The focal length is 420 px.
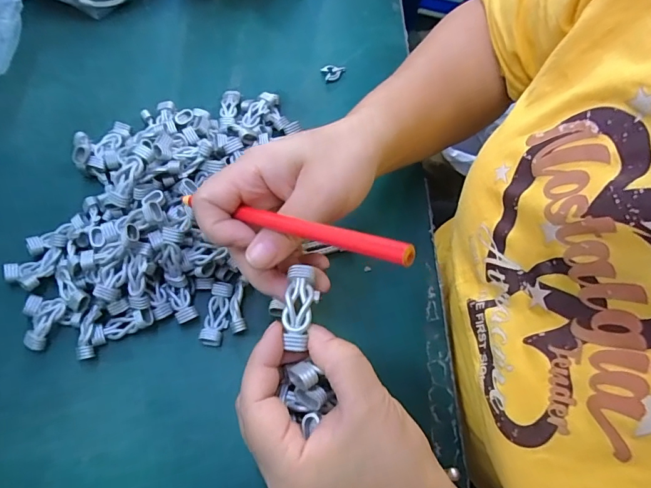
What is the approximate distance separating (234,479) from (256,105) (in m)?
0.290

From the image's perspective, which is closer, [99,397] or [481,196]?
[481,196]

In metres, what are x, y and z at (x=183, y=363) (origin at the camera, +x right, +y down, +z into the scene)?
(-0.101, 0.085, 0.297)

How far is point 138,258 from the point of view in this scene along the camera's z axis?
0.289 m

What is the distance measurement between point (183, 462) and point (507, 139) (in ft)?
0.926

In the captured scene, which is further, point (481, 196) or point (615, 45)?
point (481, 196)

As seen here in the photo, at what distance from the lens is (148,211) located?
28.7cm

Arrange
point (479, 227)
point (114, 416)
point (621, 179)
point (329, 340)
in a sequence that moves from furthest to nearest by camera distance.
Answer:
point (114, 416) → point (479, 227) → point (329, 340) → point (621, 179)

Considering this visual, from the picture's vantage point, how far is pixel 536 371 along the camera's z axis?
0.632 ft

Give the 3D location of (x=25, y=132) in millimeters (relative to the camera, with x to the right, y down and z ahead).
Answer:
(-265, -98, 370)

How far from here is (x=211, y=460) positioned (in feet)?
0.898

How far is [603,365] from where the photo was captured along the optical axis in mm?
170

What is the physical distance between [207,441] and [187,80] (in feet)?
1.028

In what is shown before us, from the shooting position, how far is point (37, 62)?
0.402 metres

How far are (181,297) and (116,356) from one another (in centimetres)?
6.0

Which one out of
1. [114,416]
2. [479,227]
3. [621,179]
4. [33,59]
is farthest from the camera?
[33,59]

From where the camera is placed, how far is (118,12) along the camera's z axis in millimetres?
424

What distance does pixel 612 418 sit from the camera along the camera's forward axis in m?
0.155

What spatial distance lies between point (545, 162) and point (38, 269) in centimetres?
34.0

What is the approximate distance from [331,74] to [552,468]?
1.161 ft

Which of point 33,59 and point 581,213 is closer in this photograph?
point 581,213

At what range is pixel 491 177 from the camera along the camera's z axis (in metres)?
0.239

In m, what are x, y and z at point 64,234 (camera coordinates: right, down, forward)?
(-0.201, -0.007, 0.324)
